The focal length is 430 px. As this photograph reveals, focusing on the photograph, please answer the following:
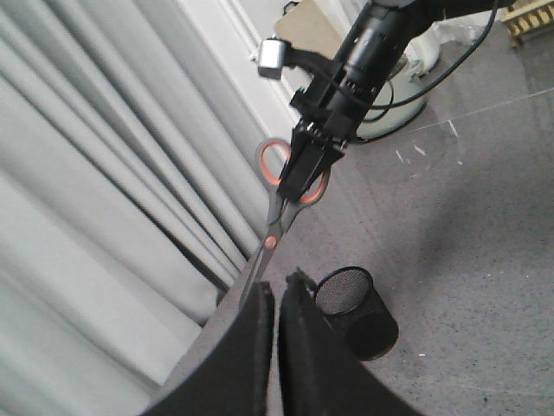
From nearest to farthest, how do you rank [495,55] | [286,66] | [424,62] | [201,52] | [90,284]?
[286,66]
[90,284]
[201,52]
[495,55]
[424,62]

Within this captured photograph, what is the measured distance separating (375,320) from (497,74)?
2.617ft

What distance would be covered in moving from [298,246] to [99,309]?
403 millimetres

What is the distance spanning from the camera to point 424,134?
1.017 metres

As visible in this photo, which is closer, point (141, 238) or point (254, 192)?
point (141, 238)

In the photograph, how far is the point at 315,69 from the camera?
0.393 metres

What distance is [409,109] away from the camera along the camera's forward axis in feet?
3.632

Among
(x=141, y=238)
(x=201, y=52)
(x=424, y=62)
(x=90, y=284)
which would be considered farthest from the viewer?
(x=424, y=62)

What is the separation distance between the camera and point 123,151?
2.592ft

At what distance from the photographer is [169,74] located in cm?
91.1

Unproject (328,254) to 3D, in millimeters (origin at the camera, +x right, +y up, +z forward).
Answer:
(100, -124, 834)

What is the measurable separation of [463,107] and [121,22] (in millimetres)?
784

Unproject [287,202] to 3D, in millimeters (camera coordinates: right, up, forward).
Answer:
(10, -12, 433)

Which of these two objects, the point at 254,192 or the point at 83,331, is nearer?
the point at 83,331

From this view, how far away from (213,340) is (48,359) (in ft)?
0.897

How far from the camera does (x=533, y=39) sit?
112.1 cm

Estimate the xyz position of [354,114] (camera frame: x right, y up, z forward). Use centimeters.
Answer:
(7.0, 6.9, 39.0)

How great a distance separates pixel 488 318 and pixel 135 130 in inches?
26.19

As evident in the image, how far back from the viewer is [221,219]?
0.992m

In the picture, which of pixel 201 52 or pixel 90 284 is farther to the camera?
pixel 201 52

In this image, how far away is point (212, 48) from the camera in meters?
1.036

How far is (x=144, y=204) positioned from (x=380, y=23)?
1.894ft

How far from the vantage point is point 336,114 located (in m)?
0.386
